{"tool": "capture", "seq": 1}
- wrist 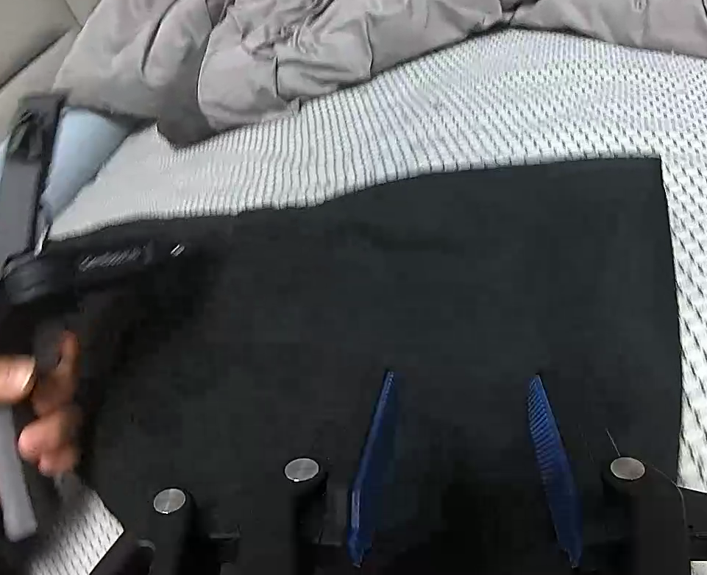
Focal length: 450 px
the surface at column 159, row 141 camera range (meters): 0.662
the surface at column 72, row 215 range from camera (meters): 0.633
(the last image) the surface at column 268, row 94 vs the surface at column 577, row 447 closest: surface at column 577, row 447
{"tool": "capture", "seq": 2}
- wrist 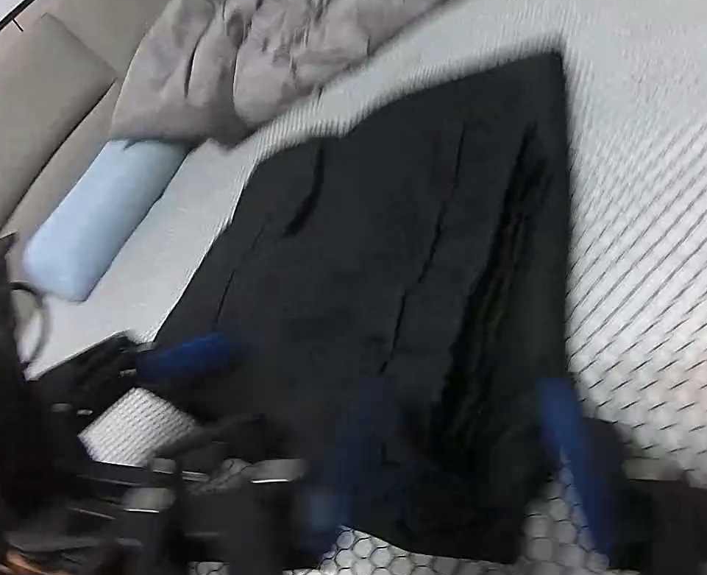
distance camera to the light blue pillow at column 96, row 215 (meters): 0.754
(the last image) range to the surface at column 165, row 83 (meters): 0.795
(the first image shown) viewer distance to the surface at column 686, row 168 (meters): 0.225
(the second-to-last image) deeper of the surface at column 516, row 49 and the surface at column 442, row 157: surface at column 516, row 49
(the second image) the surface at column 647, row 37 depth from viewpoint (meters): 0.224
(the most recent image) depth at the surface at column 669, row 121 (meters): 0.171
